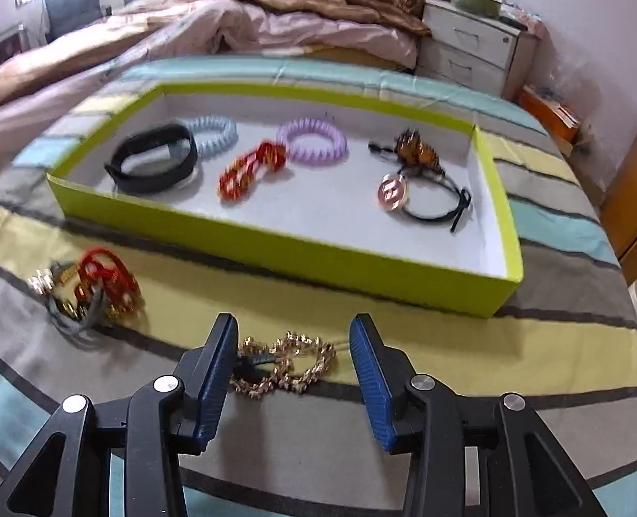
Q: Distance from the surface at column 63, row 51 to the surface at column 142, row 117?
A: approximately 1.246 m
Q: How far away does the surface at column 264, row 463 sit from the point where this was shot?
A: approximately 0.103 m
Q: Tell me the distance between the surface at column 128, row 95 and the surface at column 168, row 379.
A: approximately 0.361 m
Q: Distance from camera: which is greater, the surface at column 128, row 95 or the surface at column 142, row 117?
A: the surface at column 128, row 95
